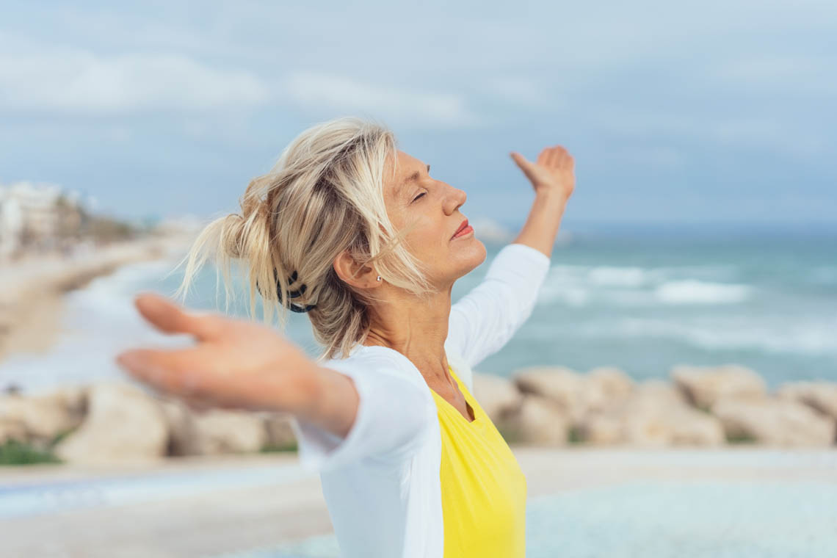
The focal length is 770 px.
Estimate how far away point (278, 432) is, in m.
6.078
